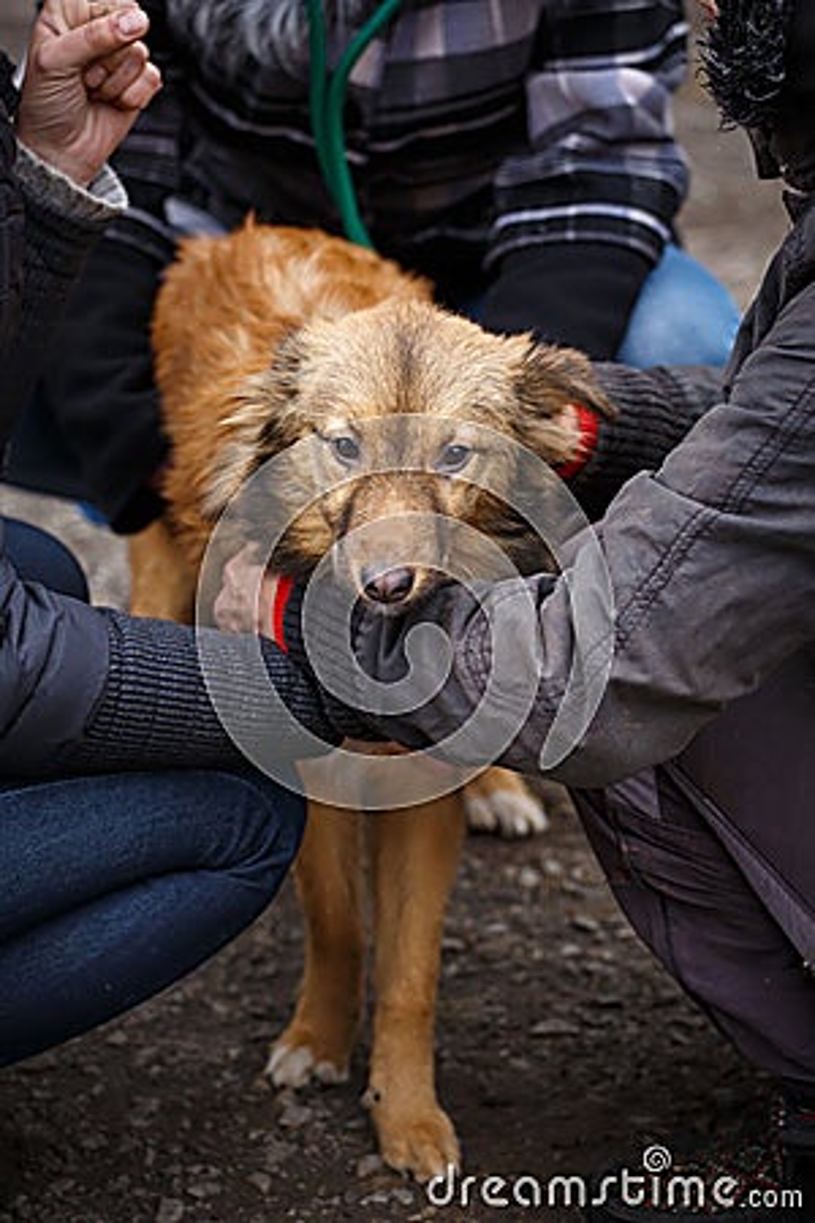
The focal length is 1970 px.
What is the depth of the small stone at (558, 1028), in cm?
344.9
